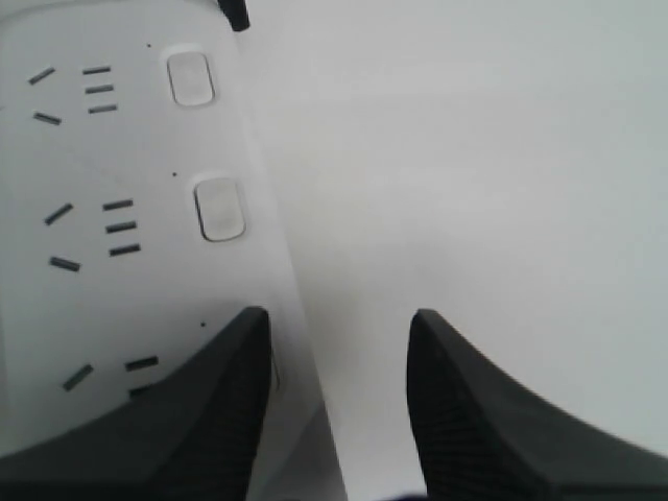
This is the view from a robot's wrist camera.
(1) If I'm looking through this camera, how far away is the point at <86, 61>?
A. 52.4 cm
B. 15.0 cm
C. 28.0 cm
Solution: B. 15.0 cm
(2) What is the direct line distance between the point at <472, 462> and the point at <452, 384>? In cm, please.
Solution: 1.4 cm
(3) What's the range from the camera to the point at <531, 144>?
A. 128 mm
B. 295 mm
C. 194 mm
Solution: C. 194 mm
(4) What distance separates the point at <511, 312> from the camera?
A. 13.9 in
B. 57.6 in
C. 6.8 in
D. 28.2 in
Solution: C. 6.8 in
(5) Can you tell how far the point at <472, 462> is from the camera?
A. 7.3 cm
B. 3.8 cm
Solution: A. 7.3 cm
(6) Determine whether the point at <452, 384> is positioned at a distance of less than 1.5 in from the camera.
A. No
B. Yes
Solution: A. No
